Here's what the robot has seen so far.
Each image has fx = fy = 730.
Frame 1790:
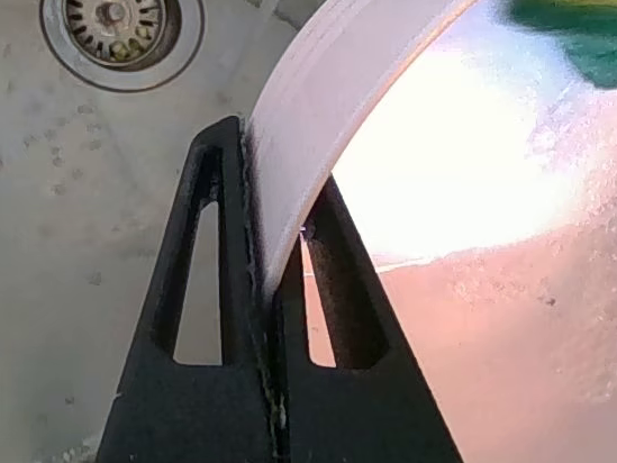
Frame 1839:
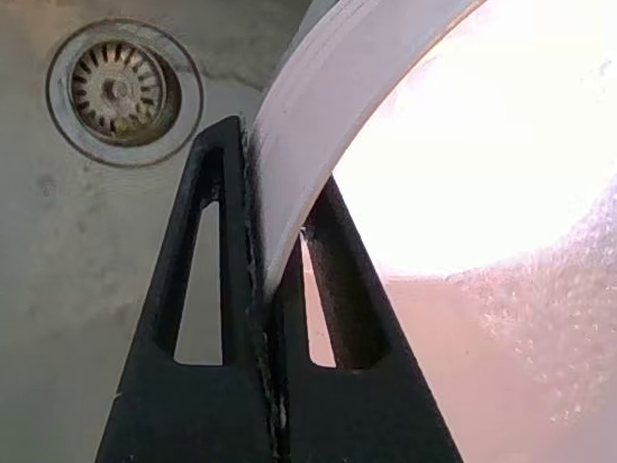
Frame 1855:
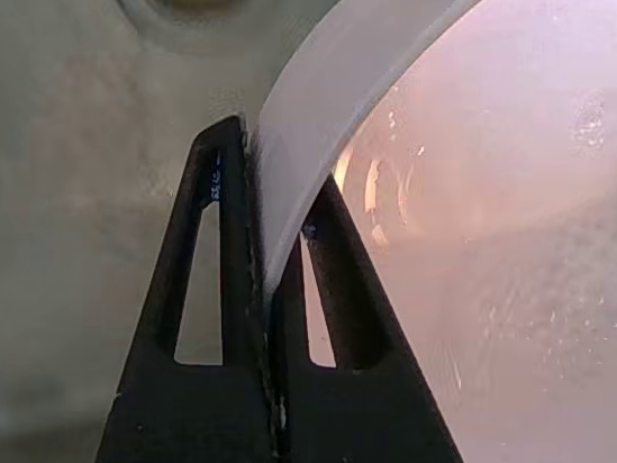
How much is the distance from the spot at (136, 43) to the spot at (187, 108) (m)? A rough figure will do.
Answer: Roughly 0.05 meters in a straight line.
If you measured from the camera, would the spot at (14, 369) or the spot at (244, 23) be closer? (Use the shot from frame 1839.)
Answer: The spot at (14, 369) is nearer.
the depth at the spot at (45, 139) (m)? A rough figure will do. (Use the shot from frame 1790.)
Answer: Close to 0.47 meters.
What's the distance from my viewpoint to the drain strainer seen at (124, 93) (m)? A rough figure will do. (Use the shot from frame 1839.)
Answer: That's 0.52 meters.
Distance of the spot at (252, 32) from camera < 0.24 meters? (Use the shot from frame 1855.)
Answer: no
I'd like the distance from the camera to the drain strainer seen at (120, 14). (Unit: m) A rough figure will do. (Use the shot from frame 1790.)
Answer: 0.49 meters.
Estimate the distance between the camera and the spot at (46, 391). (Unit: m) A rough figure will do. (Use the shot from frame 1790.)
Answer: The spot at (46, 391) sits about 0.44 meters away.
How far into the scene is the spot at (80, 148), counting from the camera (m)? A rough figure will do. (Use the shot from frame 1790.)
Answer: Roughly 0.47 meters from the viewpoint.
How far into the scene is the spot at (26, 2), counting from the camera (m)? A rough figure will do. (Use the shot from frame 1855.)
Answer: 0.39 meters, roughly.
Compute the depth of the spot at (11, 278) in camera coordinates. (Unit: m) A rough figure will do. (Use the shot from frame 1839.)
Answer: Looks like 0.47 meters.
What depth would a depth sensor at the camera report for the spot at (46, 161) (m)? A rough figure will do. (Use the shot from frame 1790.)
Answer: The depth is 0.46 meters.
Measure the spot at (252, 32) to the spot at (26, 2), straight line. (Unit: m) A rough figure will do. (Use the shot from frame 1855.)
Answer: Roughly 0.14 meters in a straight line.
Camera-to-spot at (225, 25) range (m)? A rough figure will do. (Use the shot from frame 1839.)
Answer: The spot at (225, 25) sits about 0.56 meters away.
